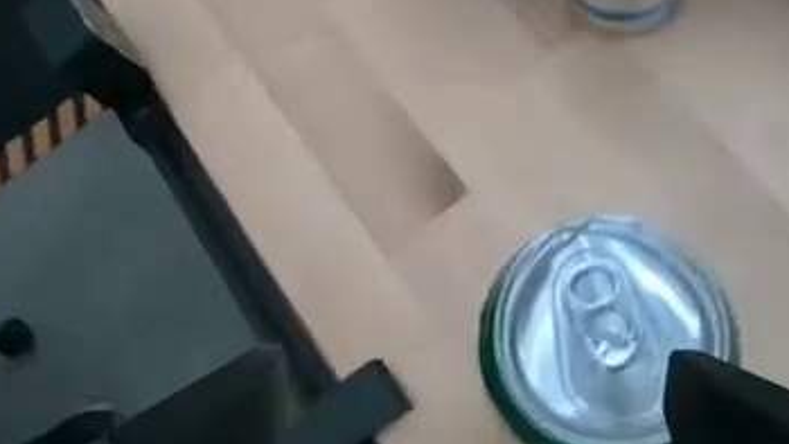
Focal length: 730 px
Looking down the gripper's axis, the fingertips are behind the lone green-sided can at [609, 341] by 5.5 cm.
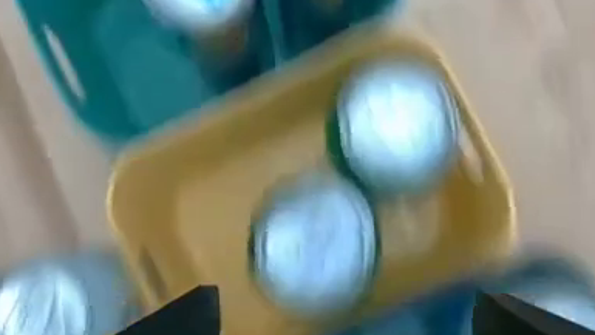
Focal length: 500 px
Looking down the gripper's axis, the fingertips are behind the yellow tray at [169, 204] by 21.6 cm.
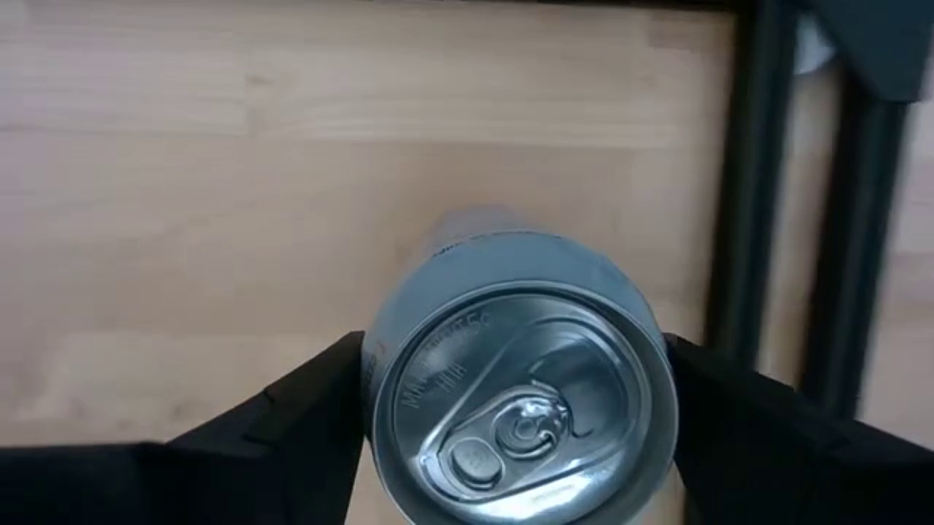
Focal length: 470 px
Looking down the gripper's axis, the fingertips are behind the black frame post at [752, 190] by 12.0 cm.
